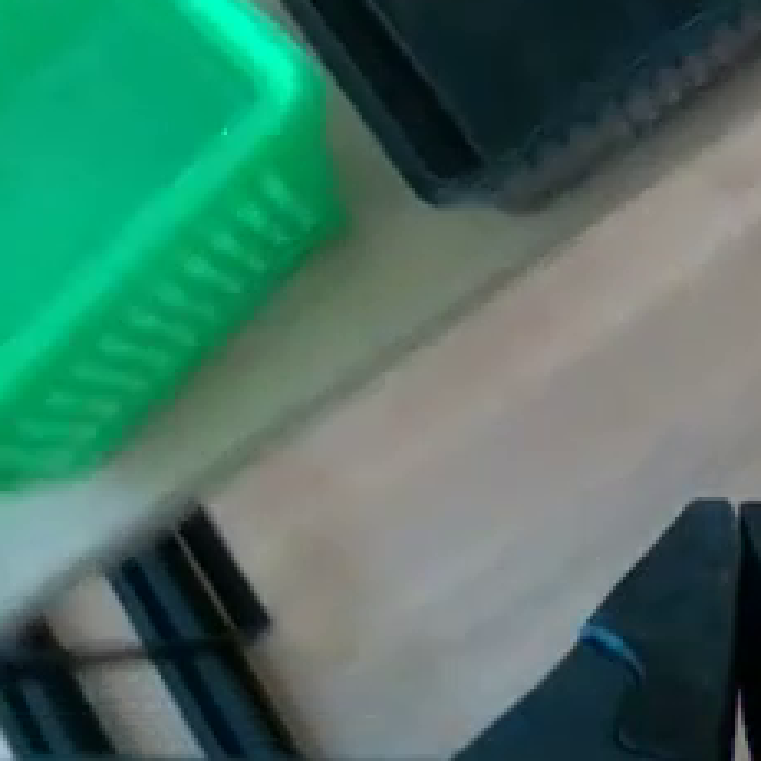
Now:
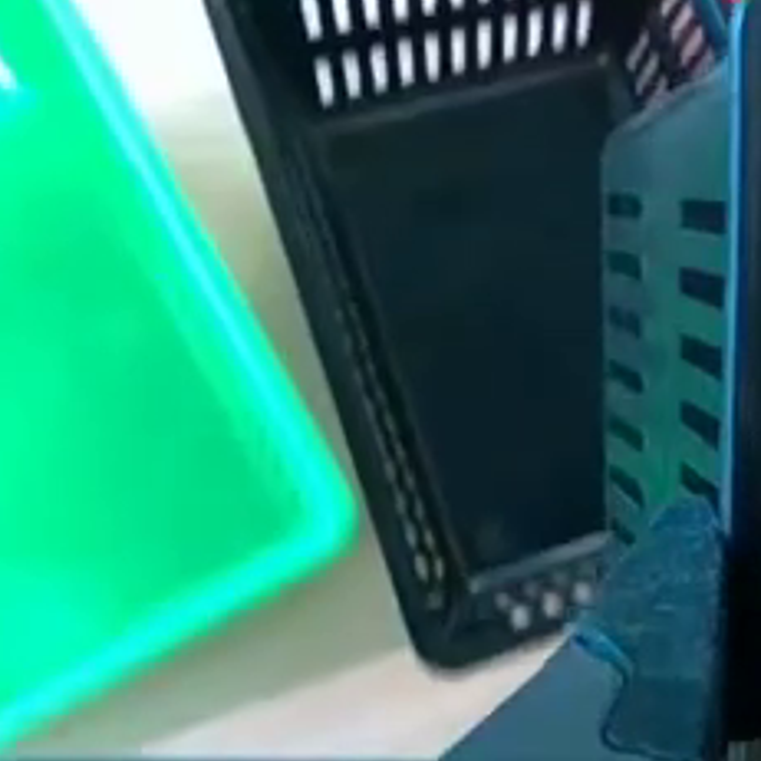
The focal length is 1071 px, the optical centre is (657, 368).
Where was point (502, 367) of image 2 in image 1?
[499, 6]
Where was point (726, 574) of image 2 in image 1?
on the gripper
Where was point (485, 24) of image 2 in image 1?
out of view
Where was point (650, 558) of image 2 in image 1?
on the gripper
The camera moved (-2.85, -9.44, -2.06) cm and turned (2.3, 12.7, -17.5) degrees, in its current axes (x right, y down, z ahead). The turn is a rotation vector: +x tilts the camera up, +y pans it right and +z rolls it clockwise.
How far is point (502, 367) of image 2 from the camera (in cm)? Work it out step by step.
In image 1: (499, 6)
Lens distortion: small
With the camera's turn undone = (499, 6) rotated by (-2.3, -12.7, 17.5) degrees = (369, -31)
Disparity in y = -31 - 367 = -398 px
Pixels from centre = -31 - 368 = -399 px
Depth = (focal length * move down - pixels from centre * move ahead) / disparity = (1071 * (-9.44) - (-399) * (-2.06)) / (-398) = (-10110.24 - 821.94) / (-398) = -10932.18 / (-398) = 27.5 cm
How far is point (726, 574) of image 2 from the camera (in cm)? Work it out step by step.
In image 1: it moves with the camera, so can't triangulate
Depth ≈ 9.0 cm
